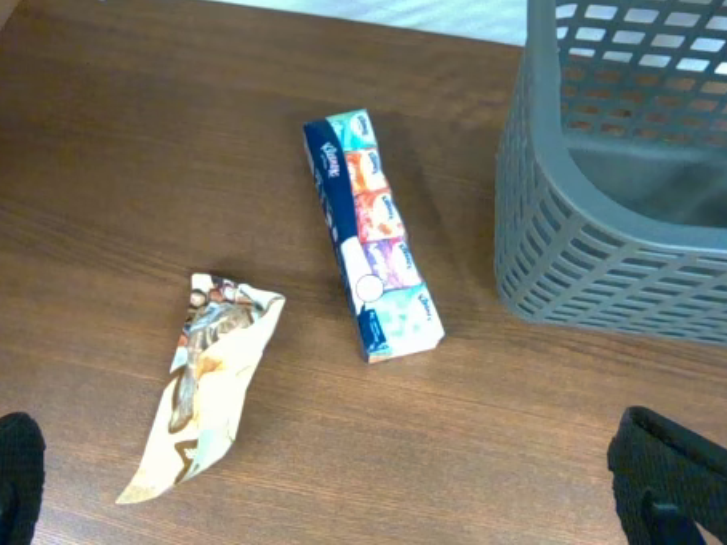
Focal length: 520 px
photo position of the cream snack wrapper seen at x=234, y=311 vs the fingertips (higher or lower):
higher
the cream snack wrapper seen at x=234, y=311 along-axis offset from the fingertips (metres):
0.34
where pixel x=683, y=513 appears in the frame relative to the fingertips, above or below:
below
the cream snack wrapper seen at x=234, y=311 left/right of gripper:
left
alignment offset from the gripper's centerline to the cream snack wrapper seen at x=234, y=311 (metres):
left 0.11, down 0.18
